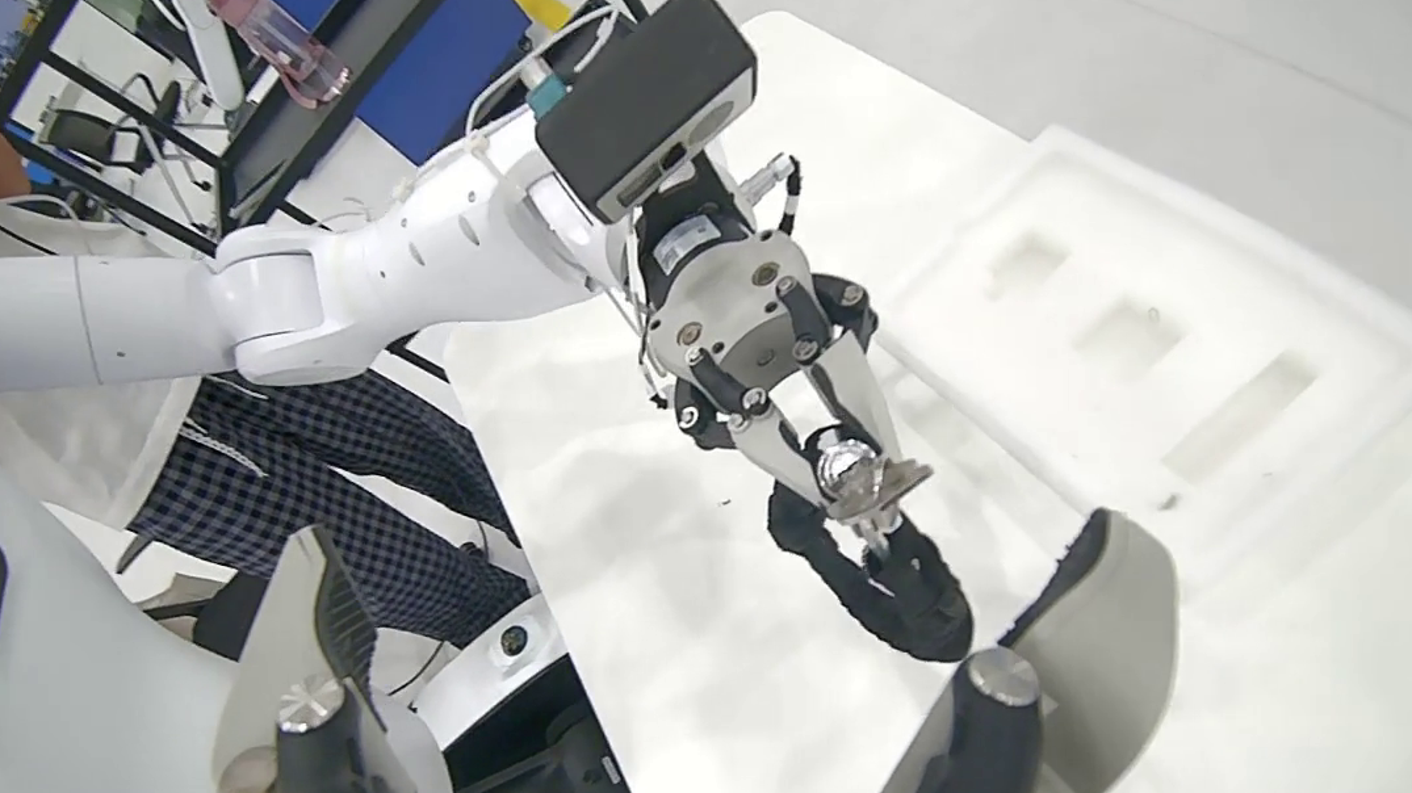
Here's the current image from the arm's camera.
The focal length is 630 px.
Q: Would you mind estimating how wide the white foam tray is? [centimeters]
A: 29.4
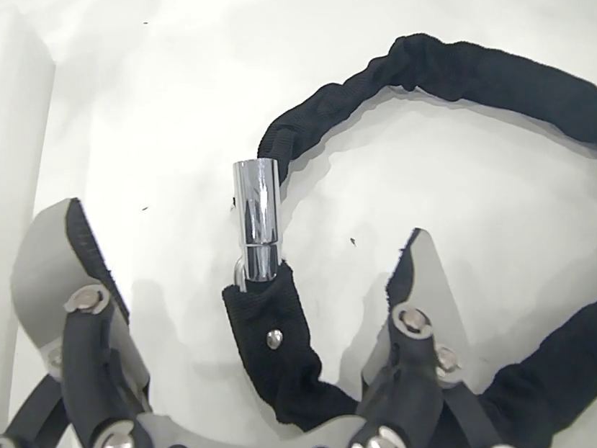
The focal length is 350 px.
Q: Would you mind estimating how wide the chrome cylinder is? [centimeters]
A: 1.6
